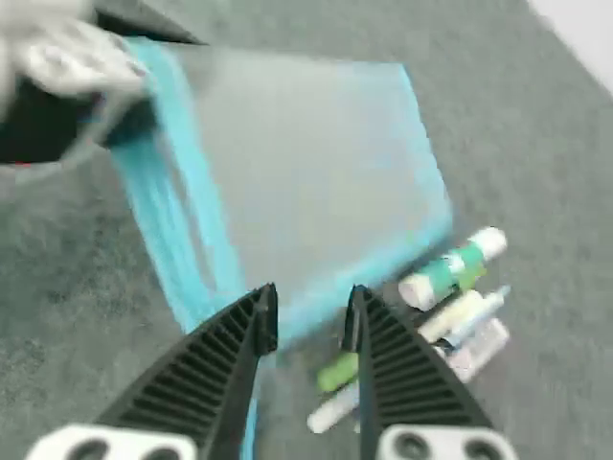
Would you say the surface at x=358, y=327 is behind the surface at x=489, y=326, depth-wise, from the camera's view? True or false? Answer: false
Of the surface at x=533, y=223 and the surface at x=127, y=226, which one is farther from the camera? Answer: Of the surface at x=127, y=226 and the surface at x=533, y=223, the more remote from the camera is the surface at x=533, y=223.
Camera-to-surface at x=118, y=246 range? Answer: The z-distance from the camera to the surface at x=118, y=246 is 242 mm.
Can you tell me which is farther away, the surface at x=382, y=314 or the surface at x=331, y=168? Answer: Of the surface at x=382, y=314 and the surface at x=331, y=168, the more distant from the viewpoint is the surface at x=331, y=168.
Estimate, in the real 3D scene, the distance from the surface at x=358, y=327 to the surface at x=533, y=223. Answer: Going straight from the surface at x=358, y=327 to the surface at x=533, y=223 covers 269 mm.
